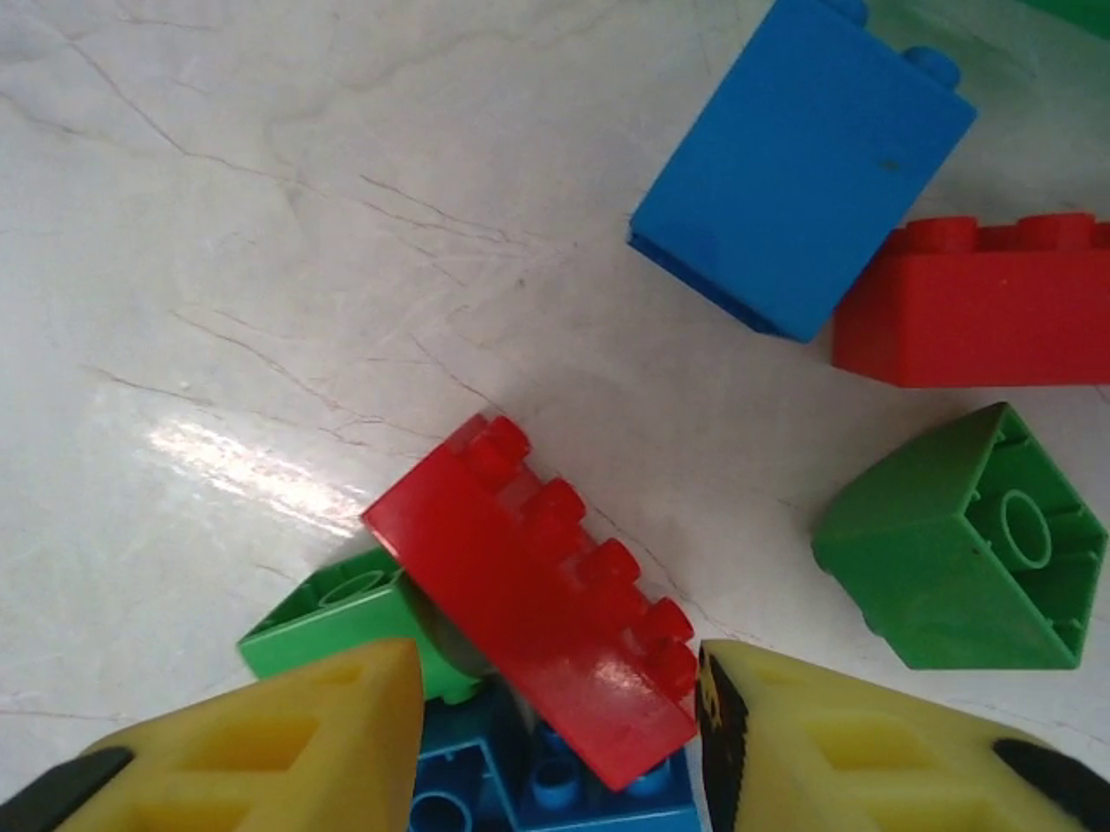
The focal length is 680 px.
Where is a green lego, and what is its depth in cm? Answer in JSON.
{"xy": [965, 546], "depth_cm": 10.2}
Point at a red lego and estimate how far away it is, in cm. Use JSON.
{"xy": [488, 536], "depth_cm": 10.9}
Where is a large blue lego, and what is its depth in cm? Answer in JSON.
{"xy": [488, 779], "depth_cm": 12.2}
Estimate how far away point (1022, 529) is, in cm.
11.6
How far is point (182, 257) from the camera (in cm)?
13.7
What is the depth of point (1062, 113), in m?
0.12
